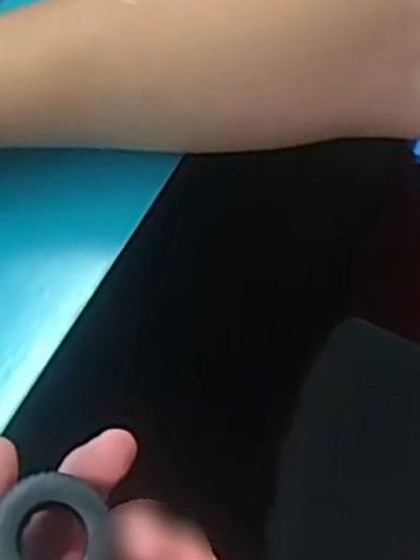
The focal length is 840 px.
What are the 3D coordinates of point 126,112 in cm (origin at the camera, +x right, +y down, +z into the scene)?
(-3.2, -6.3, 31.2)

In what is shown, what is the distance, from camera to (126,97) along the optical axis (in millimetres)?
306

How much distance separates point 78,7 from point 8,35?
0.028 m

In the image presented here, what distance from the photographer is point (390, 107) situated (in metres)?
0.297

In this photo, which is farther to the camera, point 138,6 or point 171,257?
point 171,257

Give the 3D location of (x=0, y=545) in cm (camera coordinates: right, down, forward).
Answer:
(-6.0, 7.6, 24.3)

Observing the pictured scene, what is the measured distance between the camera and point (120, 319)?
683 millimetres

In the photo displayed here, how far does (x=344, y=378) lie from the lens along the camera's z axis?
535 mm

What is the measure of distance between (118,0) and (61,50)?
2.7 centimetres

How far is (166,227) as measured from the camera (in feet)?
2.147

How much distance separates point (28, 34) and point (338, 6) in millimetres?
113

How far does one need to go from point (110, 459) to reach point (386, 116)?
0.497 ft

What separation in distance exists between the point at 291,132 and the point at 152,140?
54 mm

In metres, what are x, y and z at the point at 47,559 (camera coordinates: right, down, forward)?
(-0.051, 0.087, 0.266)

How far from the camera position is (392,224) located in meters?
0.657

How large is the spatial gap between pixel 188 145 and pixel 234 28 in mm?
56

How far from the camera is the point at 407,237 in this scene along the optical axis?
662mm

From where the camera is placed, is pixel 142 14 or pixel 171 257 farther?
pixel 171 257

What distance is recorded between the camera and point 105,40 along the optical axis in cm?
29.1

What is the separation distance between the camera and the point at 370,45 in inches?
11.01
